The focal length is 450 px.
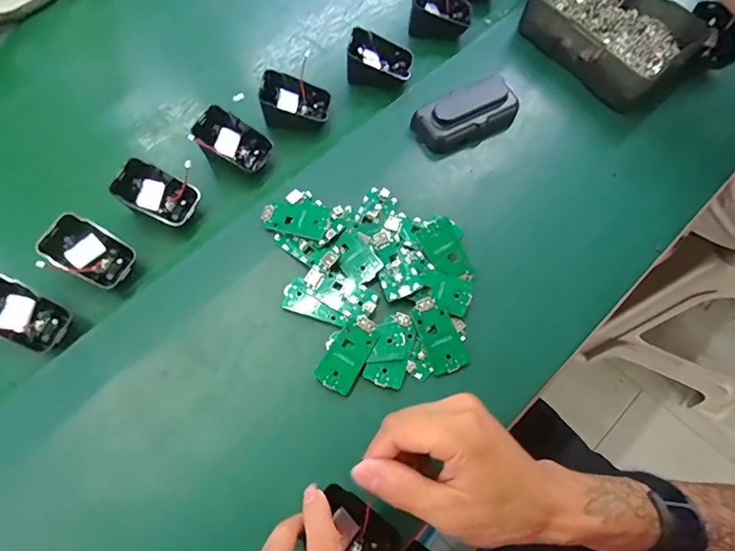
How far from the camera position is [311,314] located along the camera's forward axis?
380 millimetres

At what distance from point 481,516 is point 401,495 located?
1.73 inches

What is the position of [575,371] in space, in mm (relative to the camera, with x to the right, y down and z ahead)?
(511, 241, 1118)

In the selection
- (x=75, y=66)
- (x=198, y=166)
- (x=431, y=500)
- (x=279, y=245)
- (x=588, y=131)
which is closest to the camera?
(x=431, y=500)

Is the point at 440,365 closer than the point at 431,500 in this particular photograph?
No

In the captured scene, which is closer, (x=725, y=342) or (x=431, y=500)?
(x=431, y=500)

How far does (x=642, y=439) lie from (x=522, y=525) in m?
1.004

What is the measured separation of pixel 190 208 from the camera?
418 millimetres

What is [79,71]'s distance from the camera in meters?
0.670

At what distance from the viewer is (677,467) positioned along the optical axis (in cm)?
101.4

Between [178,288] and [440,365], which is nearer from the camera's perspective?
[440,365]

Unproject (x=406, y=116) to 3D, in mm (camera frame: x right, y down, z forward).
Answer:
(39, -163, 486)

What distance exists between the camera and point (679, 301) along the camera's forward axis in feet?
2.838

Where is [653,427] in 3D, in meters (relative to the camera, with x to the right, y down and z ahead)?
(0.669, 0.360, 1.060)

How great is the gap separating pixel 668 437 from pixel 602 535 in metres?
0.993

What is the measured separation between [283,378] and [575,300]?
292 millimetres

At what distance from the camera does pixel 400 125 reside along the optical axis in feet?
1.581

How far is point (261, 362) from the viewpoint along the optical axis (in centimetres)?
36.0

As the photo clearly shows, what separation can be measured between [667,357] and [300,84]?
0.965m

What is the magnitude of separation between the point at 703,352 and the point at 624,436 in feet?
1.189

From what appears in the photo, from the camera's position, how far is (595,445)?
1.037 m

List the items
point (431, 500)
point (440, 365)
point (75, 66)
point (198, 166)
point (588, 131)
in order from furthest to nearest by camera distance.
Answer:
point (75, 66), point (588, 131), point (198, 166), point (440, 365), point (431, 500)

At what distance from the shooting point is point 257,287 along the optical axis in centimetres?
39.6
